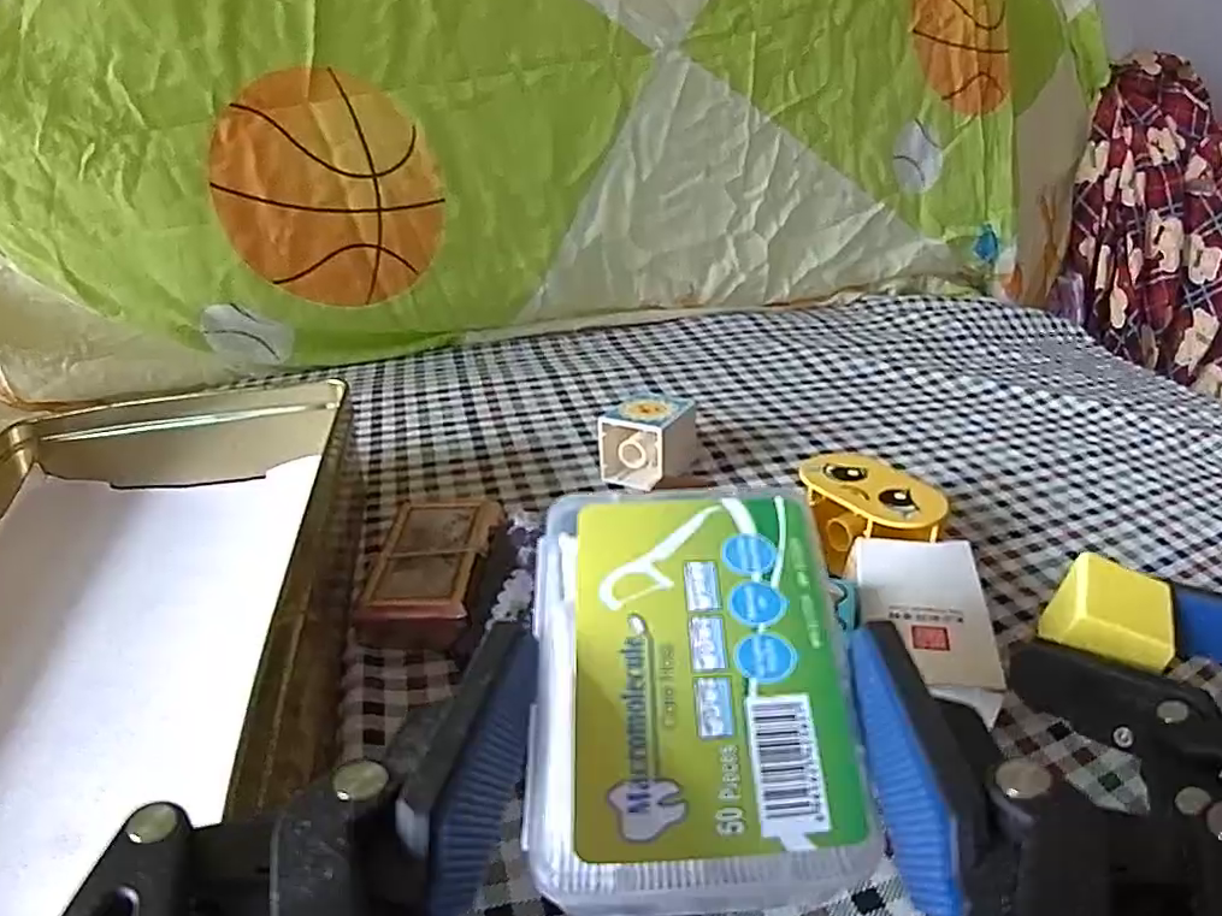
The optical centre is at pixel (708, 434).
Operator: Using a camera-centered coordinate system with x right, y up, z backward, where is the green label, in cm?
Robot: 0.3, -4.1, -10.6
